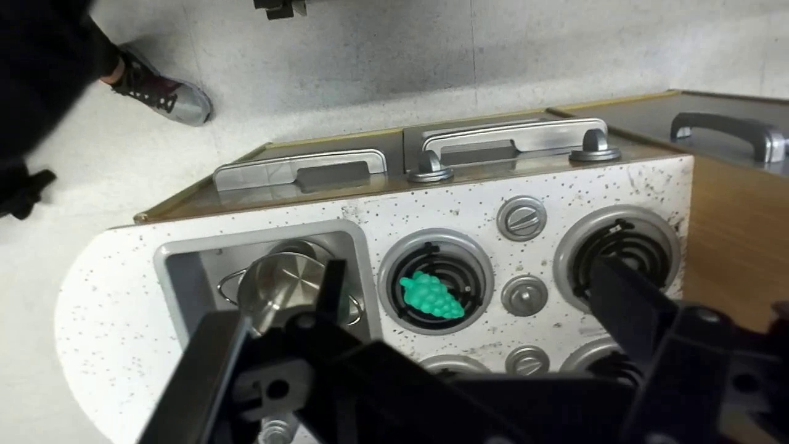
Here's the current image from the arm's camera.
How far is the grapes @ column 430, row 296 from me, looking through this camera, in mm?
474 millimetres.
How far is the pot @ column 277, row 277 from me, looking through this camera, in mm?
558 millimetres.
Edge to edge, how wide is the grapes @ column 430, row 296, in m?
The grapes @ column 430, row 296: about 0.040 metres.
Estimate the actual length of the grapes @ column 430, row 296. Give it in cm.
Around 7.6 centimetres, longest side.
